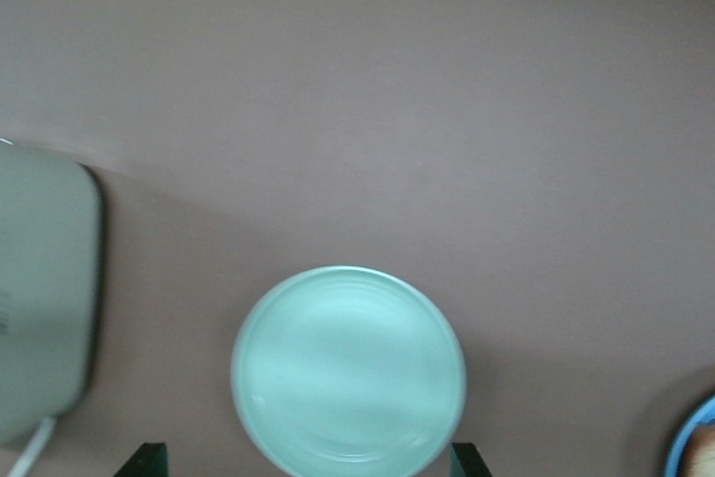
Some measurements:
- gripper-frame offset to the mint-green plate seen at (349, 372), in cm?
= right by 2; down by 5; forward by 27
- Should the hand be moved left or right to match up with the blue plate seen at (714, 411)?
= right
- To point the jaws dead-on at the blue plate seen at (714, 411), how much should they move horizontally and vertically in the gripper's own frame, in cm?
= right by 31; down by 7
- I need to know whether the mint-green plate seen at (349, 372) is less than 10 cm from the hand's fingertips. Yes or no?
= no
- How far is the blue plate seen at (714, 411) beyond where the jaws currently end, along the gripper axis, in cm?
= 22
